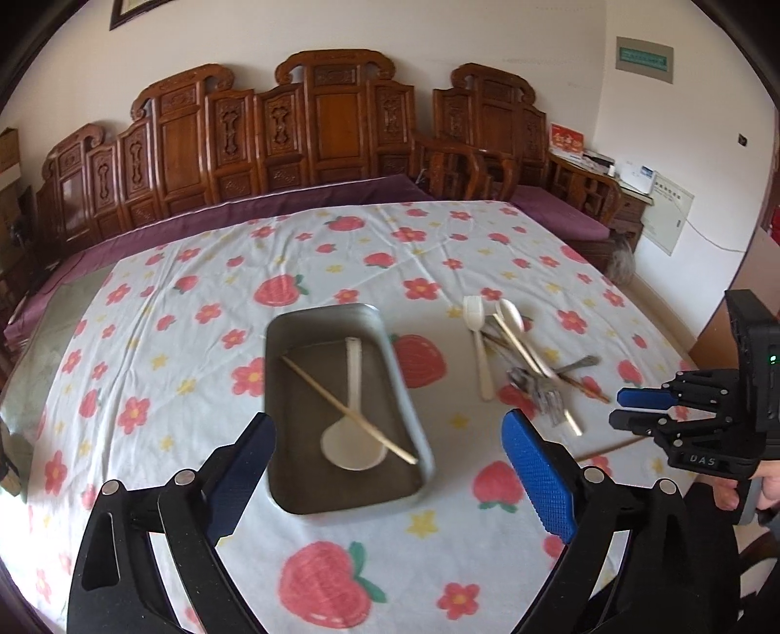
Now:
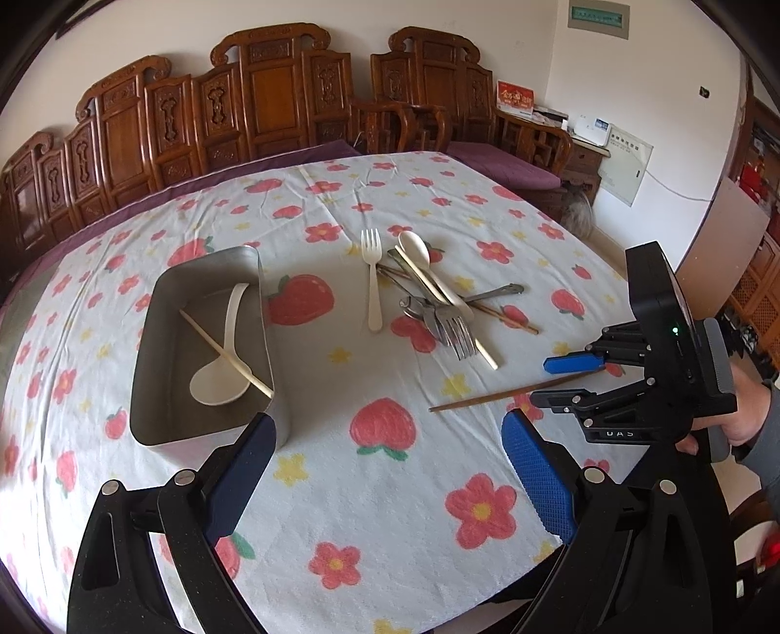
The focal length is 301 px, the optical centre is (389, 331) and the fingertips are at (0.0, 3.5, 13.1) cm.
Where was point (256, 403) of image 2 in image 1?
[390, 466]
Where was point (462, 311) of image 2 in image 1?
[556, 384]
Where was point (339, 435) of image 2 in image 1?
[463, 493]
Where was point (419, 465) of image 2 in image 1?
[525, 515]
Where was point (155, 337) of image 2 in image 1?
[272, 389]
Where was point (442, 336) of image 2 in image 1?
[540, 406]
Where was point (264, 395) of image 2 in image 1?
[405, 462]
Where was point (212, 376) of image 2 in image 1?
[341, 437]
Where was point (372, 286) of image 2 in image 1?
[481, 354]
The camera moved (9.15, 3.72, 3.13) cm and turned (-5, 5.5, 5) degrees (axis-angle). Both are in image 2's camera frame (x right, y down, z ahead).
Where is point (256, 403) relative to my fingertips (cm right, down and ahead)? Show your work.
Same point in image 1: (390, 466)
Lens distortion: too large to triangulate
Depth by eye: about 22.6 cm
Right of the camera: about -11.0 cm
Down from the camera: about 5.9 cm
From the fingertips = (right, down, depth) - fingertips = (-11.0, 5.9, 22.6) - (0.0, 3.5, 13.1) = (-11.0, 2.4, 9.5) cm
Would the fingertips close on that exact spot? no
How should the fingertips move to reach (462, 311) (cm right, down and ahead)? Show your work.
Same point in image 1: (556, 384)
Lens distortion: too large to triangulate
Depth by eye: about 29.6 cm
Right of the camera: about 7.4 cm
Down from the camera: about -2.0 cm
From the fingertips = (right, down, depth) - fingertips = (7.4, -2.0, 29.6) - (0.0, 3.5, 13.1) = (7.4, -5.5, 16.5) cm
Would the fingertips close on that exact spot? no
